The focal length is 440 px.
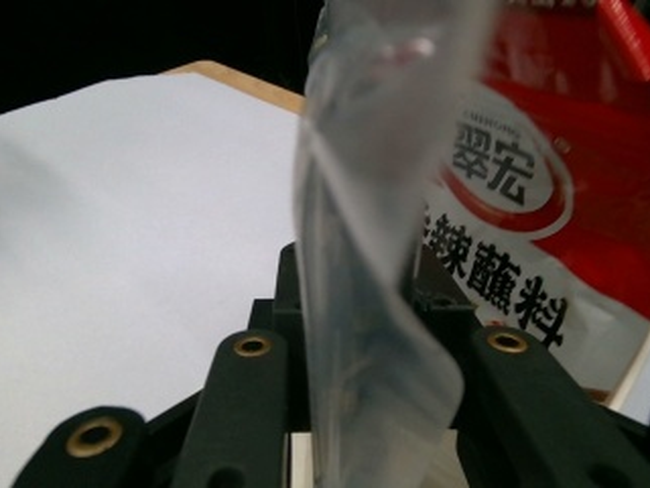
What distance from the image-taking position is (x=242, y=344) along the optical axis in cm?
7.4

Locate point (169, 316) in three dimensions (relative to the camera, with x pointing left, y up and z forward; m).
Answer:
(0.112, -0.052, 0.316)

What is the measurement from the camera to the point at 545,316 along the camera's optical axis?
177 mm

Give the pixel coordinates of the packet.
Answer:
(372, 253)

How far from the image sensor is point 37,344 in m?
0.296

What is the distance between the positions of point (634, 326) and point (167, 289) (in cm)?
29.1

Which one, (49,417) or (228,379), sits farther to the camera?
(49,417)

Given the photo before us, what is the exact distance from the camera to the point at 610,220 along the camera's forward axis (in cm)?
14.3

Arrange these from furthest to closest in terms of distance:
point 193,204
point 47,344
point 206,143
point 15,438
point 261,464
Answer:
point 206,143
point 193,204
point 47,344
point 15,438
point 261,464

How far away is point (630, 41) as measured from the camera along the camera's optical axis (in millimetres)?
97

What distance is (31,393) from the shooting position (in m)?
0.269

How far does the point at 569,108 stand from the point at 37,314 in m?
0.349

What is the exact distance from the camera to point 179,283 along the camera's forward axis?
0.339 metres

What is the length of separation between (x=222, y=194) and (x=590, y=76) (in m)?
0.349

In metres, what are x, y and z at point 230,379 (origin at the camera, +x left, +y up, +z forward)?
(0.014, -0.020, 0.064)

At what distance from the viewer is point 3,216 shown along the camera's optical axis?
0.399 m

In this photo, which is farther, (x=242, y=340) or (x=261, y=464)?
(x=242, y=340)

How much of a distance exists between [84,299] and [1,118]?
37.5 cm
